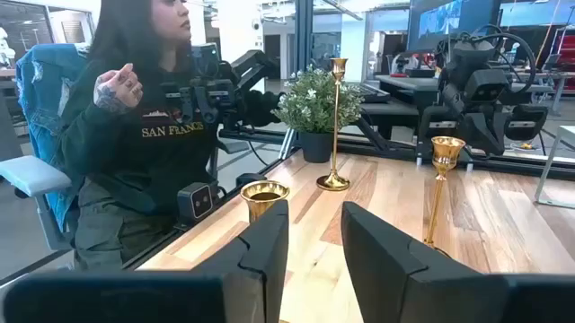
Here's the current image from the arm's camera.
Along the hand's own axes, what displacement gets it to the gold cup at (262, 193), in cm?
2.8 centimetres to the left / 3.6 centimetres down / 8.8 centimetres forward
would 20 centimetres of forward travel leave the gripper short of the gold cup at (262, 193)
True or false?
false
